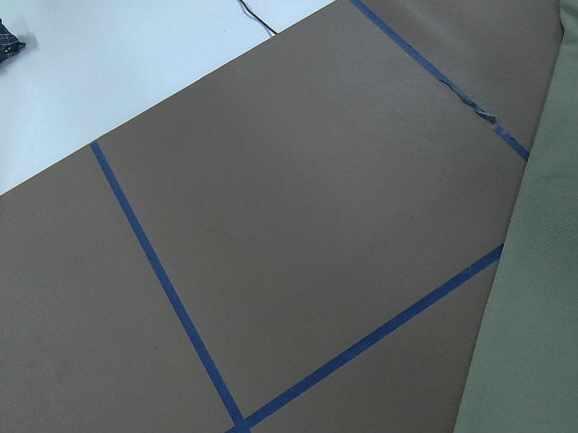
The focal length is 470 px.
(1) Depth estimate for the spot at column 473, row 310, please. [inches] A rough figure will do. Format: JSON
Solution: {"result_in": 18}
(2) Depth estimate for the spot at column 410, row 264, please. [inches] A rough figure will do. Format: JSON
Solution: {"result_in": 19}
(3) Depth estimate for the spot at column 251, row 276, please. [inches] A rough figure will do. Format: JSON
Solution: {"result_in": 19}
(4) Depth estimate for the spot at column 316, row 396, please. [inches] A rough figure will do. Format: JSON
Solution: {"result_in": 17}
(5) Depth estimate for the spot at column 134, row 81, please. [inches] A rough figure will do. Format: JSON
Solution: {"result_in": 31}
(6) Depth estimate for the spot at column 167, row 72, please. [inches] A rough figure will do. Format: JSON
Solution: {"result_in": 31}
